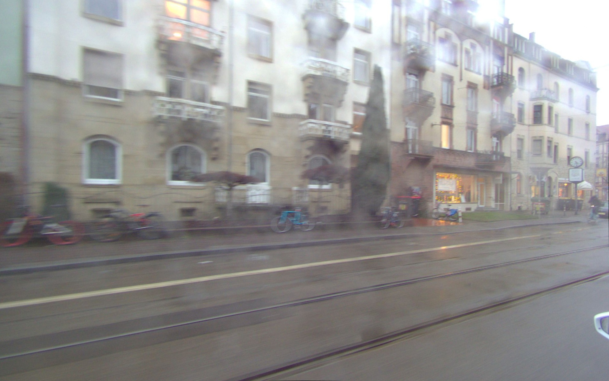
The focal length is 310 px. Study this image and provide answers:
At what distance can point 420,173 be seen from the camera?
2440cm

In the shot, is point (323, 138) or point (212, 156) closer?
point (212, 156)

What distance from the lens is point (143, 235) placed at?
9109 millimetres

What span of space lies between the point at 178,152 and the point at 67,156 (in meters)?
7.28

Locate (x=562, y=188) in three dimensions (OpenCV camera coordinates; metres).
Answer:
(30.71, -0.50, 37.49)

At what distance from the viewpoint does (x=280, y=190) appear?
59.9 ft

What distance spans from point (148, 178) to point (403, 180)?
56.0 feet

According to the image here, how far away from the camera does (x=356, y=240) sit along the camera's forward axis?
10.2 metres

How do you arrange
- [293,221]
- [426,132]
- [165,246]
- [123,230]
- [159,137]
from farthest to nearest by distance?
1. [426,132]
2. [159,137]
3. [293,221]
4. [123,230]
5. [165,246]

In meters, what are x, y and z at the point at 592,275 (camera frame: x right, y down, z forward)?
(5.59, 1.55, 6.12)

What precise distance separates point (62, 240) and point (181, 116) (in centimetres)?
862

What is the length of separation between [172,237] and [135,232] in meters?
1.00

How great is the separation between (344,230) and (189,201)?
787 centimetres

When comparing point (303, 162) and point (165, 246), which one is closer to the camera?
point (165, 246)

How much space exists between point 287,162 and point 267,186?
408cm

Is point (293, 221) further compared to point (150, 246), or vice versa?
point (293, 221)

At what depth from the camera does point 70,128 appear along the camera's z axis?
13.2 meters

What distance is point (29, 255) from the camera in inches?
267

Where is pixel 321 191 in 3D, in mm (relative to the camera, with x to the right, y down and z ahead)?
(899, -98, 19260)

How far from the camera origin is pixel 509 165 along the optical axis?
102 ft

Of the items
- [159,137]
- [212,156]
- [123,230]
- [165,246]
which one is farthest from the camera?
[212,156]

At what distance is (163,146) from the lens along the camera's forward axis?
1471 centimetres

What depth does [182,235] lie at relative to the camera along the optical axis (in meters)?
9.71
